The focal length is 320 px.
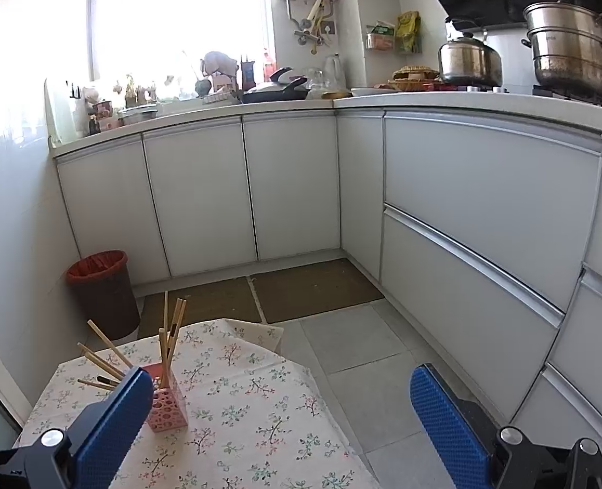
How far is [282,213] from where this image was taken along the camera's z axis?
1391 mm

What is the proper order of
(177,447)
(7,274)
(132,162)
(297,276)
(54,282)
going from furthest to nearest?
(297,276), (132,162), (54,282), (7,274), (177,447)

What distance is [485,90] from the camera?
2.673 ft

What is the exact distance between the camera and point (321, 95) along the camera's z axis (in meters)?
1.488

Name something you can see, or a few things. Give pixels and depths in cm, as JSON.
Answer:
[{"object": "chopsticks", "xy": [169, 338], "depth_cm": 46.6}, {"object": "holder", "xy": [169, 408], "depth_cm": 43.4}]

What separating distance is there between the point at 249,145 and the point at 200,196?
0.938 feet

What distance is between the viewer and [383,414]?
2.439ft

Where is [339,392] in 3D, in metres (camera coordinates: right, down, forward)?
(0.112, 0.412, 0.831)

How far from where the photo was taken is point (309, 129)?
50.64 inches

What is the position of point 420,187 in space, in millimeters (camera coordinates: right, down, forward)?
(337, -167, 857)

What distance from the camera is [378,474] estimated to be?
1.899 feet

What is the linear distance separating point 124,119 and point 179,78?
0.404m

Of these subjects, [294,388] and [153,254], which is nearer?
[294,388]

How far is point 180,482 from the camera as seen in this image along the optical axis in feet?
1.156

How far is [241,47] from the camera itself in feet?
5.330

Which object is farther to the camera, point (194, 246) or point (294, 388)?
point (194, 246)

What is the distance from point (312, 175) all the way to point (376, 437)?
1.043m

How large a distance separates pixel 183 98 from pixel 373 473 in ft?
6.242
